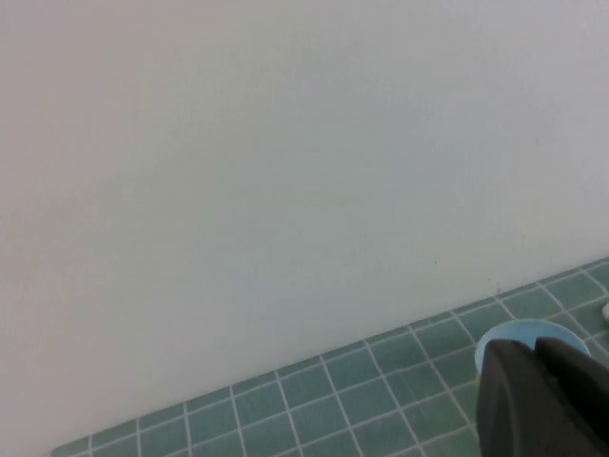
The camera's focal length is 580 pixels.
Query: Give me the range from the camera to the spot at 376,344. Give it in millimetres. Tell me briefly.
Result: Approximately 621mm.
Query: In terms of distance to the camera, which is greater: the spot at 137,84 or the spot at 513,304? Answer in a sentence.
Result: The spot at 513,304 is the more distant one.
Query: Between the spot at 581,183 and the spot at 179,76, which is nearer the lens? Answer in a sentence.
Result: The spot at 179,76 is in front.
Query: Find the distance between the spot at 466,385 and the camera. Give it in millimetres. Tell me briefly.
Result: Depth: 553mm.
